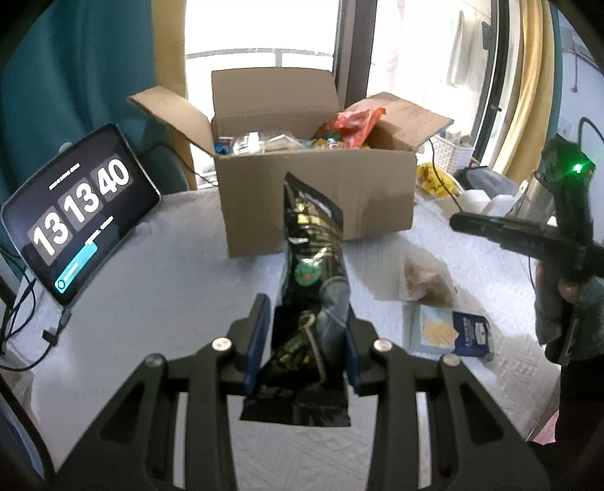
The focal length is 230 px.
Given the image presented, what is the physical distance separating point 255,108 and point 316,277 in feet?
1.331

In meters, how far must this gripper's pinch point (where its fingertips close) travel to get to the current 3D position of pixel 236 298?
0.142

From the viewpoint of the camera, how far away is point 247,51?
4.305 ft

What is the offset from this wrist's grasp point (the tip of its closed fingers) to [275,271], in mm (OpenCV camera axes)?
(-31, 1, 153)

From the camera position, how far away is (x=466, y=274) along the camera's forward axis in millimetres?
301

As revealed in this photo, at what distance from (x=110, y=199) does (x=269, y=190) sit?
0.258 meters

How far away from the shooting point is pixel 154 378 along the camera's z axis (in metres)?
0.054

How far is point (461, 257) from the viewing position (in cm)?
32.4

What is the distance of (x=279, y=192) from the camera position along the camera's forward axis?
0.237 m

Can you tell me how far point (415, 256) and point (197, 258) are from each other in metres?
0.310

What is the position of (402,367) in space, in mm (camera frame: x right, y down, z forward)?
(33, 41, 63)

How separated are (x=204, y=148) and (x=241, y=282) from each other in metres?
0.157

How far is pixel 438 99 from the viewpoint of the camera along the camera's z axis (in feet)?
4.430

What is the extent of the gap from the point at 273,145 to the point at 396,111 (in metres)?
0.273

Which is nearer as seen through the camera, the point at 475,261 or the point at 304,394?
the point at 304,394

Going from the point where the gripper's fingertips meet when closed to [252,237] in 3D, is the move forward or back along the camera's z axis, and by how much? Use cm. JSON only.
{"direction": "forward", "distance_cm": 11.8}

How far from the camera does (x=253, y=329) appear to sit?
86 mm

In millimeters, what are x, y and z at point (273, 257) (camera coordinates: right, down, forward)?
(-36, 19, 299)

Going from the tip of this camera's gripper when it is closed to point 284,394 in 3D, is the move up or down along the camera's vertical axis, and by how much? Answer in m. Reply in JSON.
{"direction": "down", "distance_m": 0.025}

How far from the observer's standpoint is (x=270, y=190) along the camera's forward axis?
0.233m

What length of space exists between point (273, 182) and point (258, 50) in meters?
1.857

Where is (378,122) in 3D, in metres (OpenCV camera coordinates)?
(0.140, -0.215, 0.361)

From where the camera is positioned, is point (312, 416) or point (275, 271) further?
point (275, 271)

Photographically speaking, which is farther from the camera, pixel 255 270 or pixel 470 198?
pixel 470 198

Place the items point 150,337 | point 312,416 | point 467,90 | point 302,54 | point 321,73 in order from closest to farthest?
point 312,416, point 150,337, point 321,73, point 467,90, point 302,54

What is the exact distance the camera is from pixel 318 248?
110mm

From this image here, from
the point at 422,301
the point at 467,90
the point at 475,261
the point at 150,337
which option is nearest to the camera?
the point at 150,337
